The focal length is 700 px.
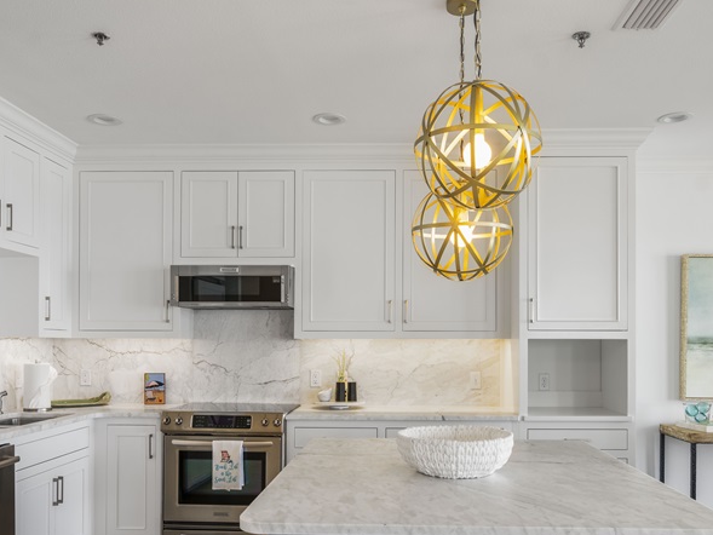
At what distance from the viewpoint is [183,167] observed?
185 inches

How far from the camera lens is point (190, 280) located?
4.56m

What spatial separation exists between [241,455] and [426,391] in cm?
134

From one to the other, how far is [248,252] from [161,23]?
1.90 m

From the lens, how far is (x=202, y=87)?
3.61 m

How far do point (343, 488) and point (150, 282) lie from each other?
2949 millimetres

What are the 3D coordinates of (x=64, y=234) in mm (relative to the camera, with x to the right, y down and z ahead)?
(-1840, -192, 4622)

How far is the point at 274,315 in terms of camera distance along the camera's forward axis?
16.0 feet

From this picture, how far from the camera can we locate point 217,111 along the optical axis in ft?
13.0

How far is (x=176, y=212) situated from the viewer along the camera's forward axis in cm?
468

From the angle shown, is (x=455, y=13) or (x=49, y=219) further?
(x=49, y=219)

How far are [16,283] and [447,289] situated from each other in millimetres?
2619

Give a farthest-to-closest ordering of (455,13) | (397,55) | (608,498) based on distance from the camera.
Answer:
1. (397,55)
2. (455,13)
3. (608,498)

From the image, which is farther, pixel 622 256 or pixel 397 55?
pixel 622 256

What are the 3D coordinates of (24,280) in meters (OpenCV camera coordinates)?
(-1.97, 0.09, 4.34)

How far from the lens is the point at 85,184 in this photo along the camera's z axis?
4.77 metres

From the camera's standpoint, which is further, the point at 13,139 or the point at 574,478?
the point at 13,139

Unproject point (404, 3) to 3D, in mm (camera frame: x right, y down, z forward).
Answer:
(183, -951, 2669)

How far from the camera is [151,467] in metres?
4.32

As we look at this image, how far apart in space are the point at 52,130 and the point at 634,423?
399cm

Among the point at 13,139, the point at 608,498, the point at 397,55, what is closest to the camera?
the point at 608,498

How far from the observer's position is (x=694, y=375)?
15.3 ft

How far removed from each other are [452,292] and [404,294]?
30 cm
